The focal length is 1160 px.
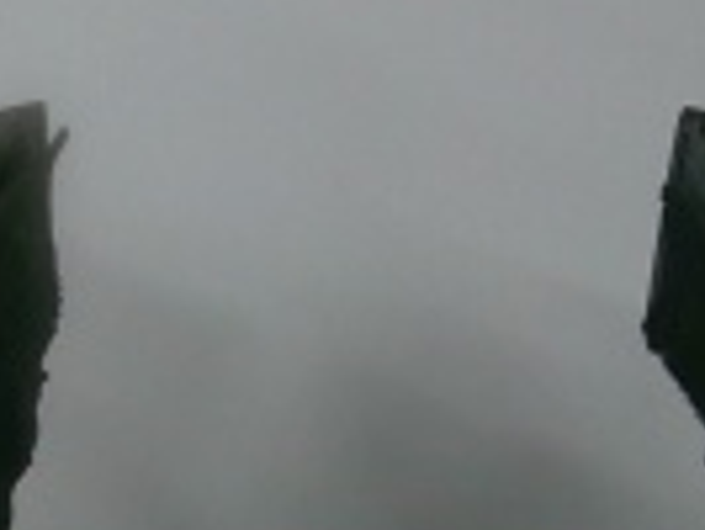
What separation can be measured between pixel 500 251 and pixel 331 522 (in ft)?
0.16

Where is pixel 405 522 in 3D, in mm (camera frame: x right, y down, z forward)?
(6, 32, 151)

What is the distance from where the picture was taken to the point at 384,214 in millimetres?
176

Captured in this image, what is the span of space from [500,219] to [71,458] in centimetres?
7.2

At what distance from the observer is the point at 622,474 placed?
0.16 m

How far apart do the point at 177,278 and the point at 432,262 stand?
0.04 m

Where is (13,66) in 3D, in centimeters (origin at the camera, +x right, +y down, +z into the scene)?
(-5.6, -3.3, 18.5)

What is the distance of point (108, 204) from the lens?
17.2 centimetres

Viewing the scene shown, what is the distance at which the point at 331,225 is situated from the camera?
0.571ft

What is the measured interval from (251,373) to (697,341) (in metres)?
0.08

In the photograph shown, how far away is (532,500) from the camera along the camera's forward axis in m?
0.15

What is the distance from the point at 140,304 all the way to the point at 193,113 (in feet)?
0.12

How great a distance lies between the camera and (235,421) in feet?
0.51

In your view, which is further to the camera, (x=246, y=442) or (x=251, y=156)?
(x=251, y=156)

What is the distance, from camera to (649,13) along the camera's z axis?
0.20 meters

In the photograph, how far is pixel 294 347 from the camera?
0.16 m

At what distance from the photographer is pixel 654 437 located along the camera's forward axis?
0.527 ft

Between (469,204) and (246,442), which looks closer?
(246,442)

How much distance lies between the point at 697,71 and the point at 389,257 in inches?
2.59

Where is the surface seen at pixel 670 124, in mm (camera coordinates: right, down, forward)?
(51, -23, 190)
